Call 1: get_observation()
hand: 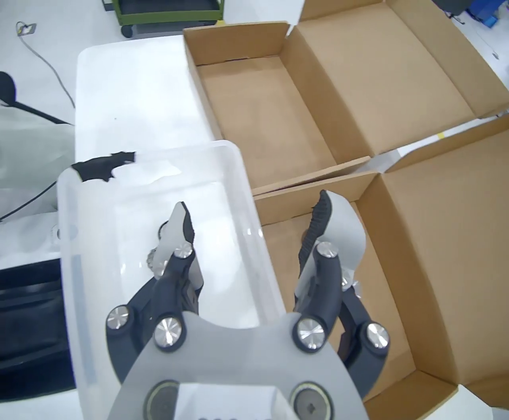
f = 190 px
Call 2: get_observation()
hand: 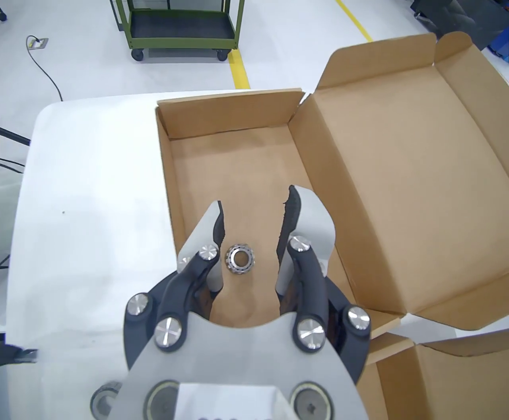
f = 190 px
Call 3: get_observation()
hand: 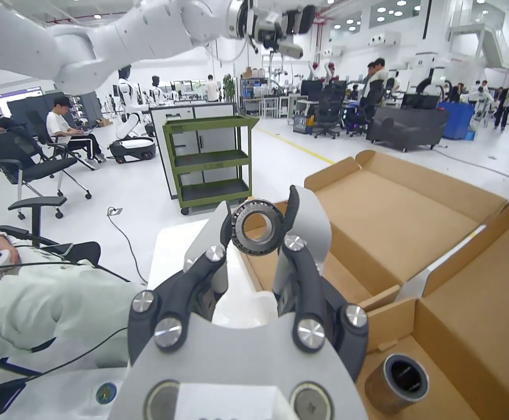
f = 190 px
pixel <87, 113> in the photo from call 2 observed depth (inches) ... 11.4
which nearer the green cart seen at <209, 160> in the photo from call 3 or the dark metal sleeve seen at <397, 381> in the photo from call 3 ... dark metal sleeve
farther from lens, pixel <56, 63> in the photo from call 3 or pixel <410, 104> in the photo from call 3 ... pixel <410, 104> in the photo from call 3
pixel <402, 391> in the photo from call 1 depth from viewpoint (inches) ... 9.2
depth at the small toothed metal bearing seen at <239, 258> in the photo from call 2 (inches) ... 9.4
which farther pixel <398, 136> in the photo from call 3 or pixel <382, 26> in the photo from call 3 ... pixel <382, 26> in the photo from call 3
